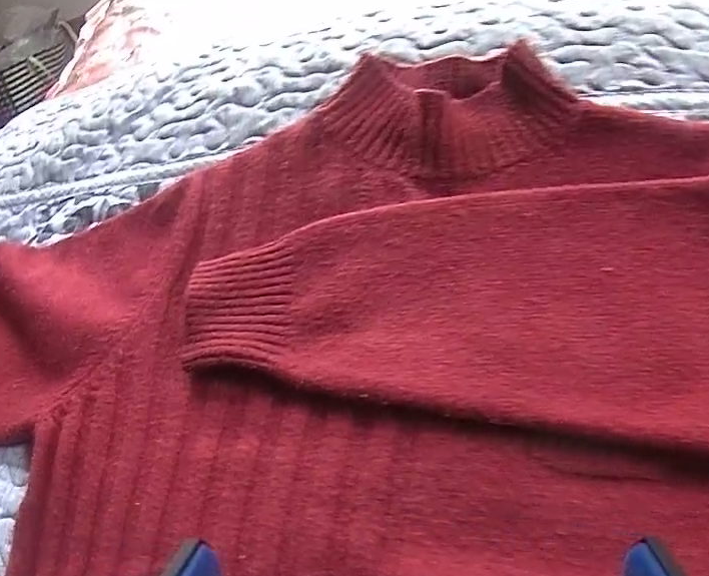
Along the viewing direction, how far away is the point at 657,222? 29.2 cm
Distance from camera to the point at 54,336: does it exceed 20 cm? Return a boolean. true
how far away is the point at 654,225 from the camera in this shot 29.2 cm
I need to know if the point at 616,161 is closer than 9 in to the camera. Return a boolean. false
